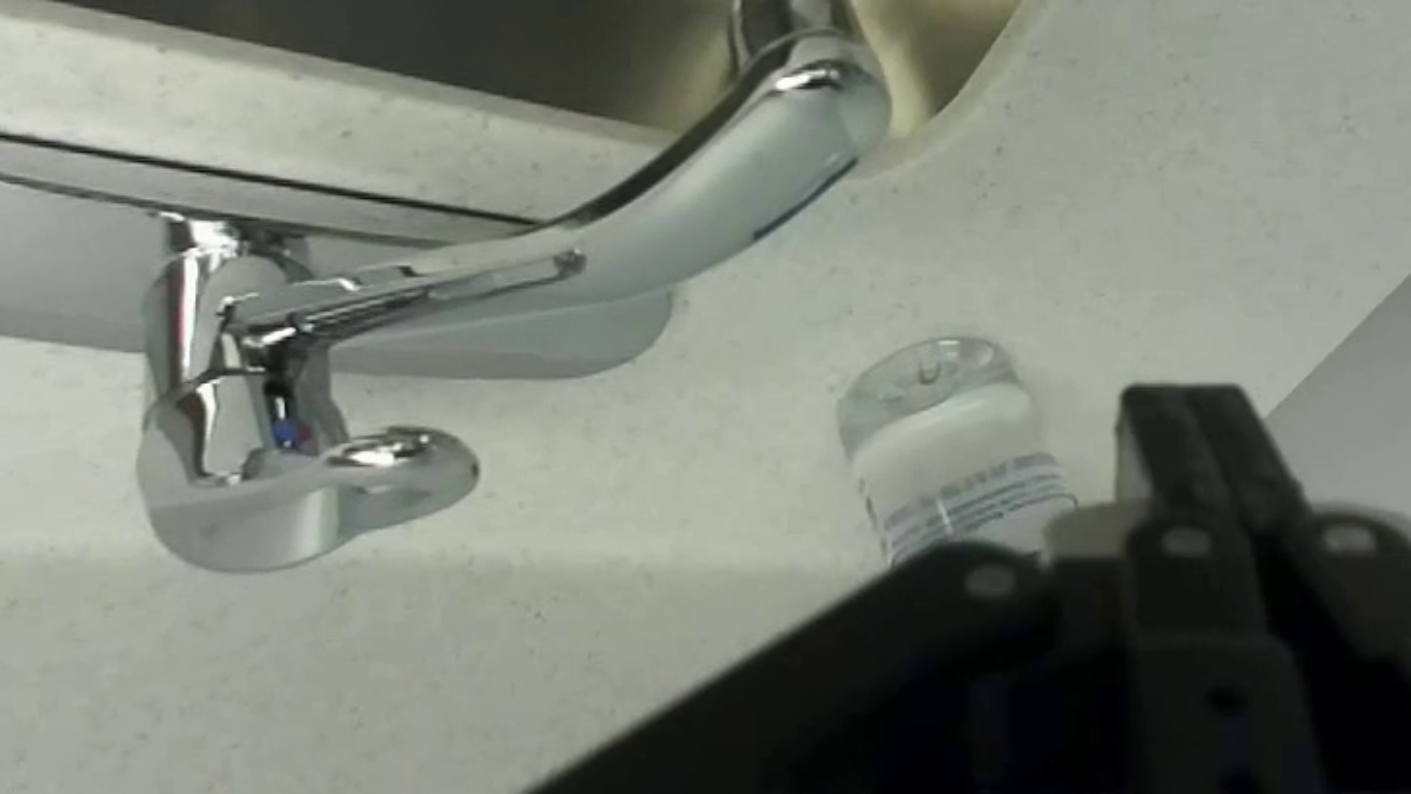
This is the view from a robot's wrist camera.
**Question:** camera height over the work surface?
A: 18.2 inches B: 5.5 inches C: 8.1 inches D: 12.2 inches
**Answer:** D: 12.2 inches

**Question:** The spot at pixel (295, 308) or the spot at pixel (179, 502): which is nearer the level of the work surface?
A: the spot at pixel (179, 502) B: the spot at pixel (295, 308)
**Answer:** B: the spot at pixel (295, 308)

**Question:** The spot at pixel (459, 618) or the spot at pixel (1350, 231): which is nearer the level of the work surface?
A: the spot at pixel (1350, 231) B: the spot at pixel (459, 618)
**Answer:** A: the spot at pixel (1350, 231)

